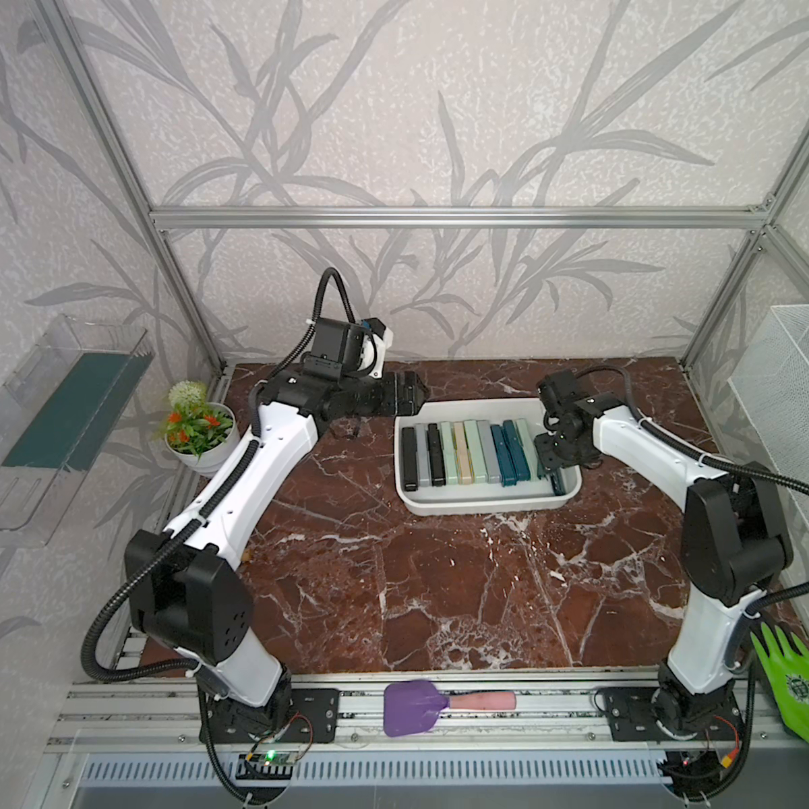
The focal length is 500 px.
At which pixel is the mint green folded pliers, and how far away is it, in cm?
(450, 466), 99.9 cm
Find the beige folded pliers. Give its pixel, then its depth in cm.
(465, 473), 99.1 cm
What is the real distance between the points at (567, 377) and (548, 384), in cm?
3.2
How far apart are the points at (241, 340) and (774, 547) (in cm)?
113.1
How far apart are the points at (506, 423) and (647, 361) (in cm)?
44.3
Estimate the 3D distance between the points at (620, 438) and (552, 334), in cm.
62.5
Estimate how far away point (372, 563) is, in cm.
90.8
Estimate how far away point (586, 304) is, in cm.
115.4
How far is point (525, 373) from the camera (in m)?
1.21
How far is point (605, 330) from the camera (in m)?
1.22
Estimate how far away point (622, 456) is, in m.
0.65
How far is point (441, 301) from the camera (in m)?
1.14
